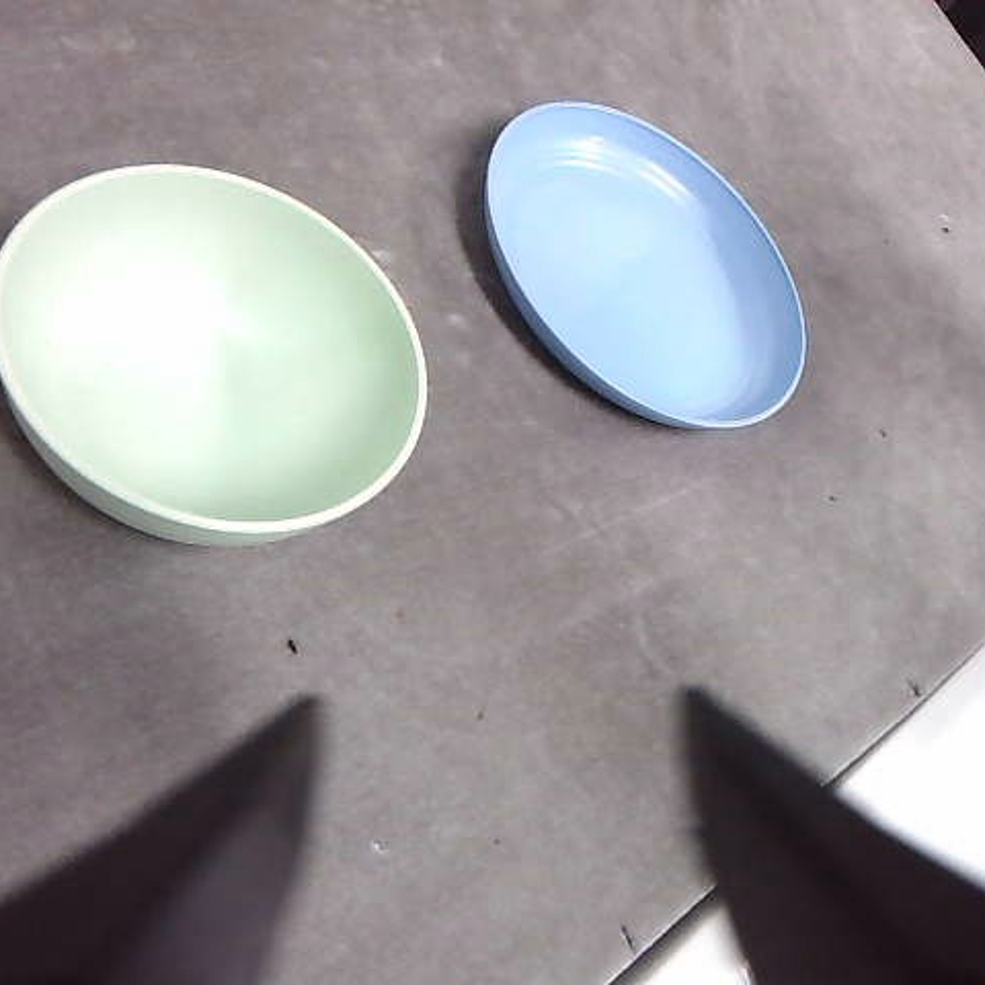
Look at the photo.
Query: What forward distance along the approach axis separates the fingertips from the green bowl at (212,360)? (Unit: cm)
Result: Along the tool axis, the green bowl at (212,360) sits beyond the tool tip by 23.4 cm.
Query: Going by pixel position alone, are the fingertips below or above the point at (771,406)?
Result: In the image, the fingertips are below the point at (771,406).
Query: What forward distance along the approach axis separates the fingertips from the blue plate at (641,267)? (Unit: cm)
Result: Along the tool axis, the blue plate at (641,267) sits beyond the tool tip by 41.3 cm.
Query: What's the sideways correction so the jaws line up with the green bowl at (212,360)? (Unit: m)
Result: The off-center distance of the green bowl at (212,360) from the gripper centerline is 0.108 m to the left.
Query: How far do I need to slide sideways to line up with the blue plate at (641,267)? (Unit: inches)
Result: To line the gripper up with the blue plate at (641,267), it needs to move 2.9 in to the right.
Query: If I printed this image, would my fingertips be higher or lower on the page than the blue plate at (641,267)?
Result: In the image, the fingertips appear lower than the blue plate at (641,267).
